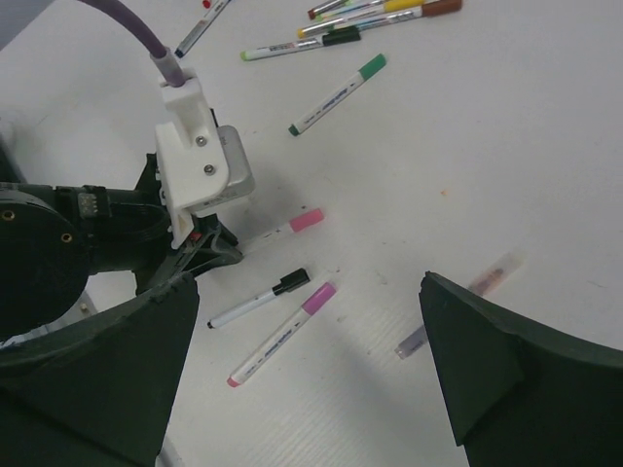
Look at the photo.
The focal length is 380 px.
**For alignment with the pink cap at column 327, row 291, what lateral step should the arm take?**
1.4 cm right.

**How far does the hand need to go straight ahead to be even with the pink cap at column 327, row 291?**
That'd be 9.1 cm.

